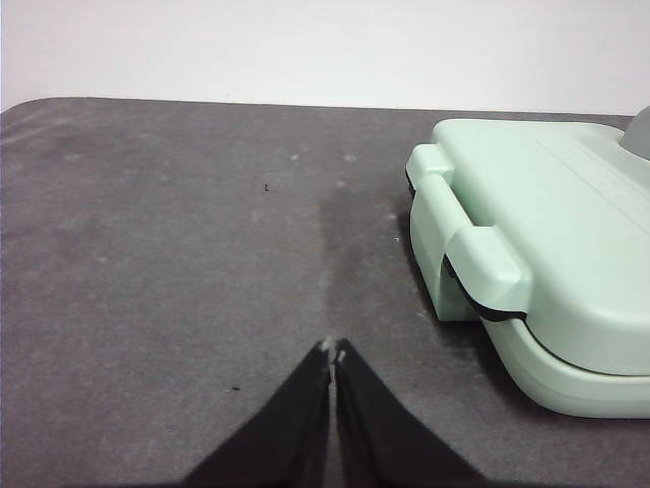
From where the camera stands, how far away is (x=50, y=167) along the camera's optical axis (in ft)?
1.553

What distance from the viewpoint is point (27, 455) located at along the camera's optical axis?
0.714 feet

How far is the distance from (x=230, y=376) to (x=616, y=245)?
0.216 meters

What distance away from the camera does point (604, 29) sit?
67.1 cm

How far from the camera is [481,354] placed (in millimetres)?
286

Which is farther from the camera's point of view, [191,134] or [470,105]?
[470,105]

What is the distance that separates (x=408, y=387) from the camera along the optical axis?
0.261m

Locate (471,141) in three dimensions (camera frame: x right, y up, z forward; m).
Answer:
(0.104, 0.077, 0.346)

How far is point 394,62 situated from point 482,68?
0.441 ft

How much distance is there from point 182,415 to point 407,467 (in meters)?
0.202

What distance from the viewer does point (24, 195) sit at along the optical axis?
0.423m

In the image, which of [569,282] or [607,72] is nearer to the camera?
[569,282]

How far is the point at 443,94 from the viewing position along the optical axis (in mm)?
706

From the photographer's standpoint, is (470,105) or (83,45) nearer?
(83,45)

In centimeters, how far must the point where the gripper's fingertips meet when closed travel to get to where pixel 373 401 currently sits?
3.7

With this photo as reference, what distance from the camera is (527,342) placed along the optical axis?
222mm

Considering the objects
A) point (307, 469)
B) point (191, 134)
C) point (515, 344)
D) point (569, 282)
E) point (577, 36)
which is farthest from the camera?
point (577, 36)

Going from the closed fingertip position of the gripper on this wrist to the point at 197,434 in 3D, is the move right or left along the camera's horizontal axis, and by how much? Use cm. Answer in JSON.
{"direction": "left", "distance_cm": 6.9}

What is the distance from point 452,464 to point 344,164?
46.6 centimetres

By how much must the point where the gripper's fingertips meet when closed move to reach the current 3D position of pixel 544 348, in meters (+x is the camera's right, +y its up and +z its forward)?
(0.098, -0.019, 0.094)

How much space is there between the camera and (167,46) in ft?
2.091

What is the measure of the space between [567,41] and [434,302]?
0.569 m

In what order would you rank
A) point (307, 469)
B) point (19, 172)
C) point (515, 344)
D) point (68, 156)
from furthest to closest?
point (68, 156) > point (19, 172) > point (515, 344) > point (307, 469)

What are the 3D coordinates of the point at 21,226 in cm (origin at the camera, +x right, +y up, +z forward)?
(-25.5, 1.5, 38.0)

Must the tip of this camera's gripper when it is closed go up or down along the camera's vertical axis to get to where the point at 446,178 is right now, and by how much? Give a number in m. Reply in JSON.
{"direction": "up", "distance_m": 0.076}

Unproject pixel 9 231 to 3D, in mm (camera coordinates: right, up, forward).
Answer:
(-260, 11, 373)

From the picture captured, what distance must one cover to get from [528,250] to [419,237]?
0.100 meters
